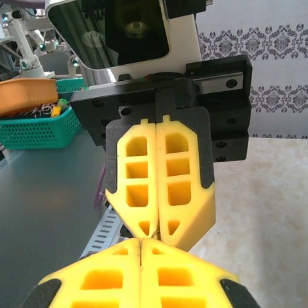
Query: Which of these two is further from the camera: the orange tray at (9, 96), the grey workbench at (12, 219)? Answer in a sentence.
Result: In this photo, of the orange tray at (9, 96) and the grey workbench at (12, 219), the more distant one is the orange tray.
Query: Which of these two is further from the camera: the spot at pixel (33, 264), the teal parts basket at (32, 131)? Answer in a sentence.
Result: In this photo, of the spot at pixel (33, 264) and the teal parts basket at (32, 131), the more distant one is the teal parts basket at (32, 131).
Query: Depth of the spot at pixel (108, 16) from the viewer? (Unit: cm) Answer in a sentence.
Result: The depth of the spot at pixel (108, 16) is 10.1 centimeters.
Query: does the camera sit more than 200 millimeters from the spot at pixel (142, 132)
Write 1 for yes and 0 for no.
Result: 0
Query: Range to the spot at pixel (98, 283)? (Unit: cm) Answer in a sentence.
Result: From the lens, the spot at pixel (98, 283) is about 7.1 centimeters away.
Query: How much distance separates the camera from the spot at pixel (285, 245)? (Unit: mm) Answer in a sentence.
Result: From where the picture was taken, the spot at pixel (285, 245) is about 381 millimeters away.
